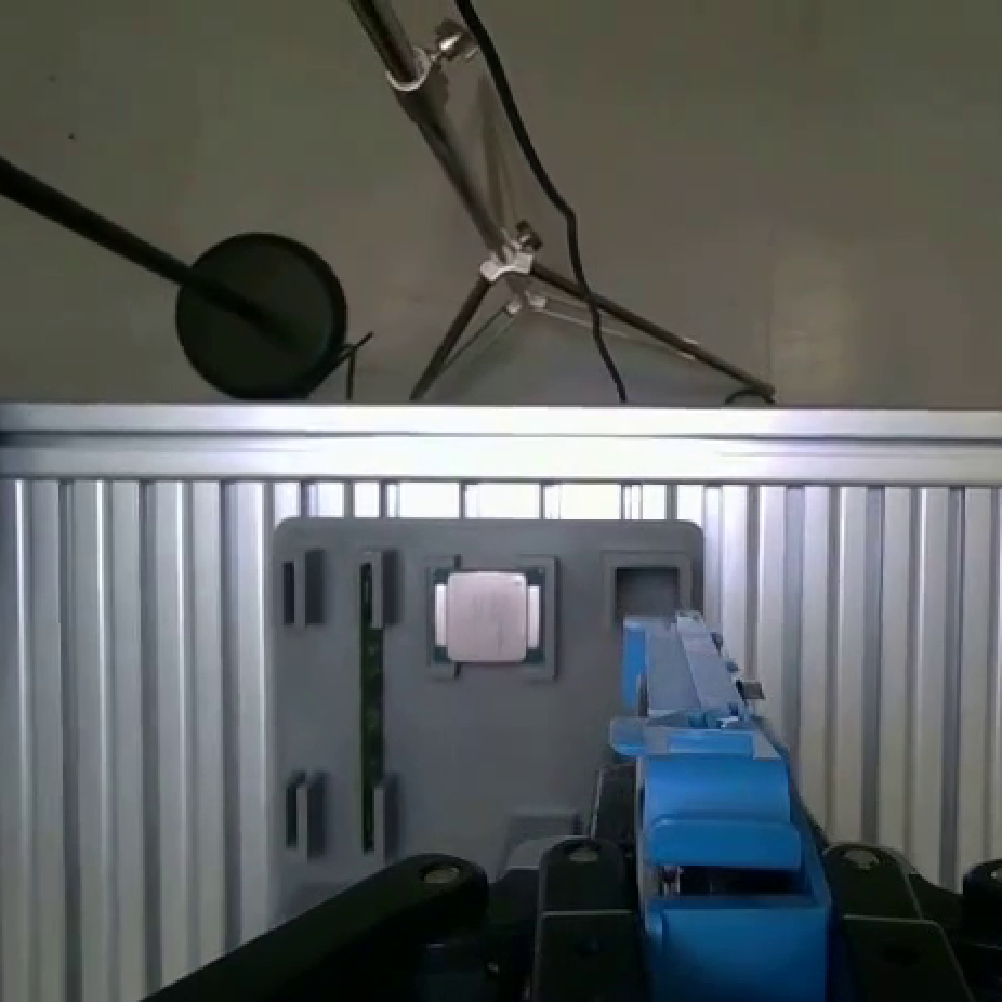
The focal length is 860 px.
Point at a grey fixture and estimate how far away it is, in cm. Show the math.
Location: (576, 739)
Opposite edges: (486, 520), (486, 868)
Apparent size = 868 - 520 = 348 px
Real size: about 16.7 cm
Distance from the camera = focal length * real size / apparent size = 860 * 16.7 / 348 = 41.3 cm
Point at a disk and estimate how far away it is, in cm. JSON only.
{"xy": [715, 812], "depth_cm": 11.5}
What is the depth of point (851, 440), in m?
0.42
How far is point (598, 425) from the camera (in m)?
0.42
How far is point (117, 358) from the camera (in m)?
1.21
